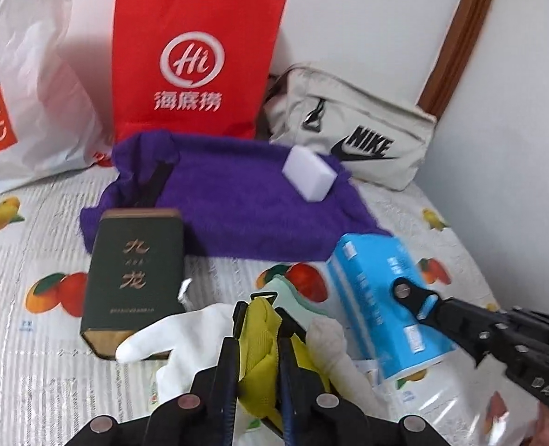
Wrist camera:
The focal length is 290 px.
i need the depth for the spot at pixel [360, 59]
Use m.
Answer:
0.549
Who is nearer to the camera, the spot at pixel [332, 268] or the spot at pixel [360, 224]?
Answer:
spot at pixel [332, 268]
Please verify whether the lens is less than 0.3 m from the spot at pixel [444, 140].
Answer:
No.
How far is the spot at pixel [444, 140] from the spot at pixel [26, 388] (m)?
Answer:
0.926
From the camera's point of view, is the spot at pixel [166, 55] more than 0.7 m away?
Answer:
No.
